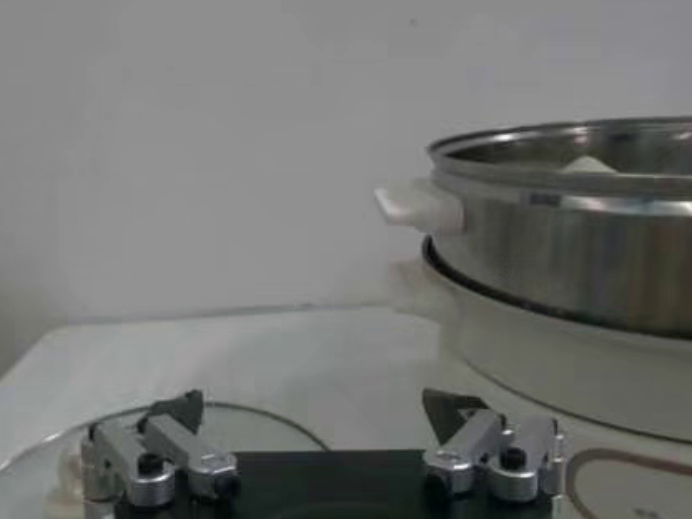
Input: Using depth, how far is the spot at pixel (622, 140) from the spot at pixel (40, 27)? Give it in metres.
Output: 0.587 metres.
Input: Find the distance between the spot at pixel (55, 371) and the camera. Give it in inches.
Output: 21.4 inches.
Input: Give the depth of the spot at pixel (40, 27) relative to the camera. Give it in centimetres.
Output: 56.4 centimetres.
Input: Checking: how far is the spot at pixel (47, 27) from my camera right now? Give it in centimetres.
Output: 56.5 centimetres.
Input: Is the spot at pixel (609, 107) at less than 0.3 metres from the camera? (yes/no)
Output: No.
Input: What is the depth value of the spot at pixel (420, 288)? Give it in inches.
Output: 14.5 inches.
